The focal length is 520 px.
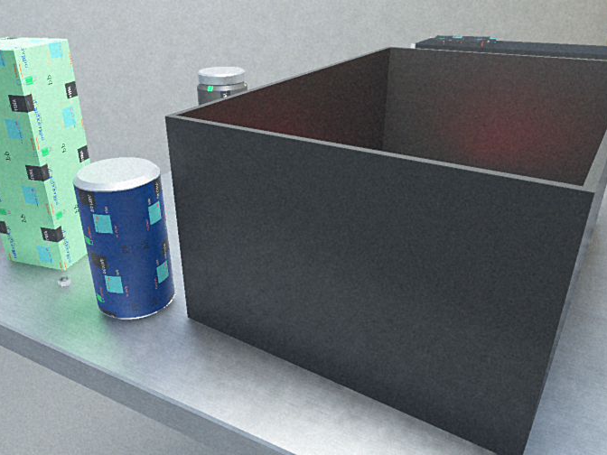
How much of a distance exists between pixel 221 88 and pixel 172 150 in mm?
340

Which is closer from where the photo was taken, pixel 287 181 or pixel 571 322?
pixel 287 181

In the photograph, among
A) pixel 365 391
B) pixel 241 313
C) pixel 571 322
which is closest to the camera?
pixel 365 391

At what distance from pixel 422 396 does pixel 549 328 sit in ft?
0.313

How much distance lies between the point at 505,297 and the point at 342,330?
10.9 centimetres

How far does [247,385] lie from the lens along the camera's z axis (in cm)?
36.4

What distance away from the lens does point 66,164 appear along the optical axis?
0.479 metres

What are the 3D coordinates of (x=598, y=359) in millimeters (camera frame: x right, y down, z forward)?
(213, 96, 395)

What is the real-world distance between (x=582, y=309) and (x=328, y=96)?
30.1cm

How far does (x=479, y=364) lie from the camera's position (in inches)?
11.82

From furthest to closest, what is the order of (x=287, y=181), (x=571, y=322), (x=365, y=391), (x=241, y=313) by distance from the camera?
1. (x=571, y=322)
2. (x=241, y=313)
3. (x=365, y=391)
4. (x=287, y=181)

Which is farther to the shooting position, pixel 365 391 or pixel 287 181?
pixel 365 391

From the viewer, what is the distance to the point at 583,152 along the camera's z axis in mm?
577

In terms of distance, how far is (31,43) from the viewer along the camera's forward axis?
433 mm

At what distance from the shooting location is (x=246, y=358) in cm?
38.8

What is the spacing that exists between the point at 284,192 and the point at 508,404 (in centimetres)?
17.6

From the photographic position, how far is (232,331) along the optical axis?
0.408 m

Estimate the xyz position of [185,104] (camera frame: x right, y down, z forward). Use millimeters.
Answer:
(-630, -658, 2765)

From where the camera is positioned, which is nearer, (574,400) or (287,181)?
(287,181)

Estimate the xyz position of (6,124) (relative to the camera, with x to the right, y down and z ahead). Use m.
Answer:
(-0.256, -0.089, 0.438)

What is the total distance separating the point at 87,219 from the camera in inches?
15.26

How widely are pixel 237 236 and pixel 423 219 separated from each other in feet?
0.447

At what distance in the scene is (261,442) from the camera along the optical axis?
1.056ft
